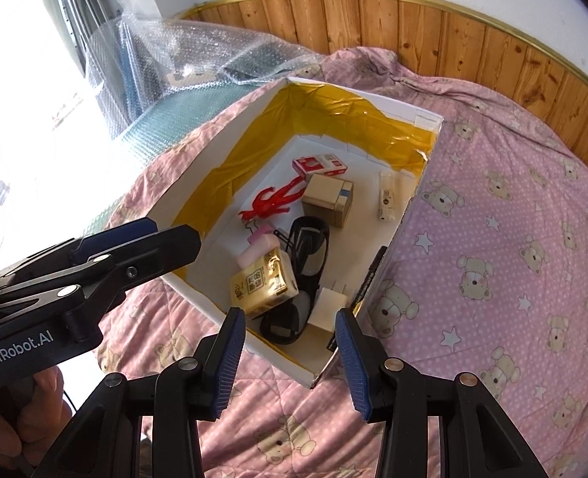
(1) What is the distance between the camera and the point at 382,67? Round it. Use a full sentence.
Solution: From the lens, the point at 382,67 is about 19 inches away.
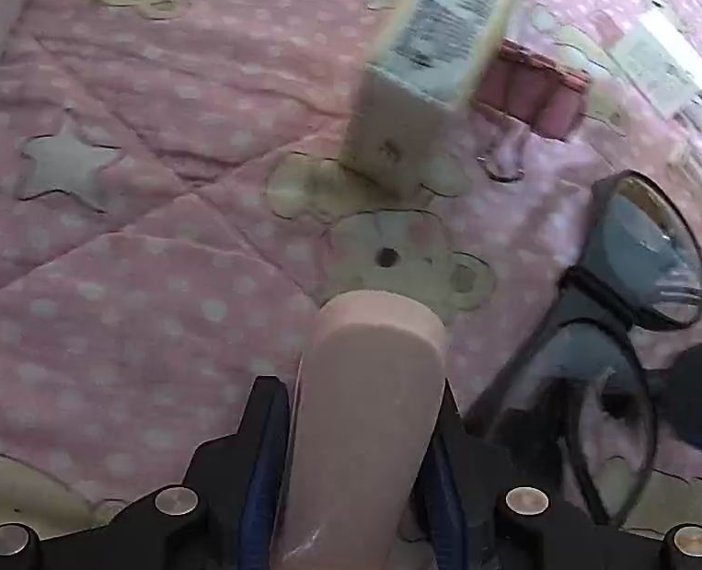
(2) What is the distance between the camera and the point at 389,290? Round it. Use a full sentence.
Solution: From the lens, the point at 389,290 is about 6 inches away.
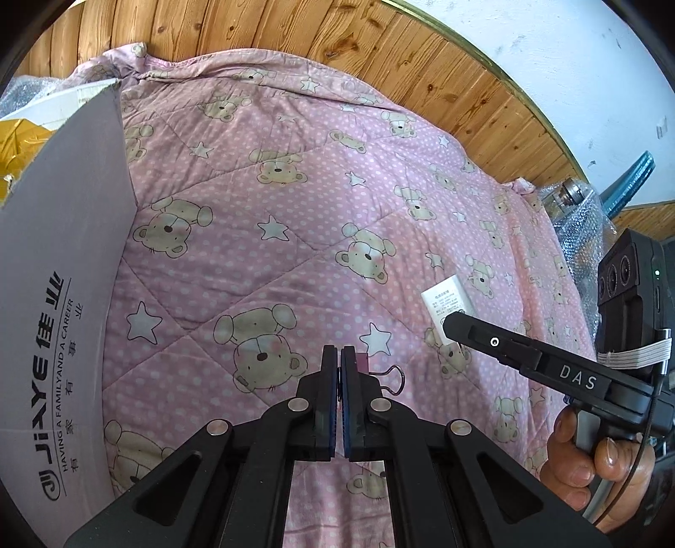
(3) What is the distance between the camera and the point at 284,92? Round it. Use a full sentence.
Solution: From the lens, the point at 284,92 is about 12 inches away.
